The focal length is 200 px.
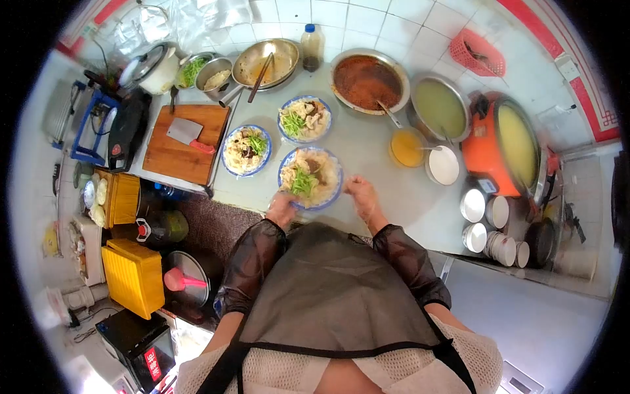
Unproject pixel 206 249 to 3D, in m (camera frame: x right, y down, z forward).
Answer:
(-0.887, 0.366, 1.346)

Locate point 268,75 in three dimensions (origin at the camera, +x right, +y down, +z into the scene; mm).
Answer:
(-201, -479, 641)

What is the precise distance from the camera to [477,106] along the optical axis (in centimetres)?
49.4

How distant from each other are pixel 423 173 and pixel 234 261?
69.0cm

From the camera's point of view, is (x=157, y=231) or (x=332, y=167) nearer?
(x=332, y=167)

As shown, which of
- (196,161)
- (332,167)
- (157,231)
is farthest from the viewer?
(157,231)

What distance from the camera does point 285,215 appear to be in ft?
1.617

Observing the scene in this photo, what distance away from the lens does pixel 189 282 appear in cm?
100.0

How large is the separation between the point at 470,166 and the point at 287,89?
753mm

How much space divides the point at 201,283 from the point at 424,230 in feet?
4.110

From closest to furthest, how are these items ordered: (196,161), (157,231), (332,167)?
(332,167) → (196,161) → (157,231)

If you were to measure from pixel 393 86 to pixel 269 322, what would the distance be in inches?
27.33

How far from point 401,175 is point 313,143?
34.2 cm

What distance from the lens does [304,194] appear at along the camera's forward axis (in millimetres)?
525

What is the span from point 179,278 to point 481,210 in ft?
5.370

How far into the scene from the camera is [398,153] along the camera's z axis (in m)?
0.682

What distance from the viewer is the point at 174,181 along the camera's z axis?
1.967 feet

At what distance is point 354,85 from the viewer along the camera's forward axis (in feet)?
1.811

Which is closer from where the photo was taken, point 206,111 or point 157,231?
point 206,111

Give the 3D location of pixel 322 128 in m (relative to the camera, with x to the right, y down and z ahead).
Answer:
(0.004, -0.228, 0.596)

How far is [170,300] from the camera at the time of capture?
0.965 meters

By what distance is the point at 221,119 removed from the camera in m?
0.606
